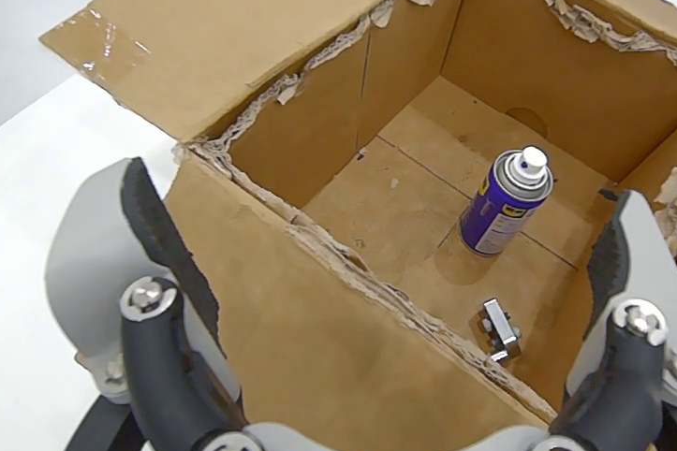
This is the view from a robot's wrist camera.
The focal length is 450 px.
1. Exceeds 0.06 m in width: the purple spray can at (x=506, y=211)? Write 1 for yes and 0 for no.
0
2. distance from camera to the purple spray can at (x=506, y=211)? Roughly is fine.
0.32 m
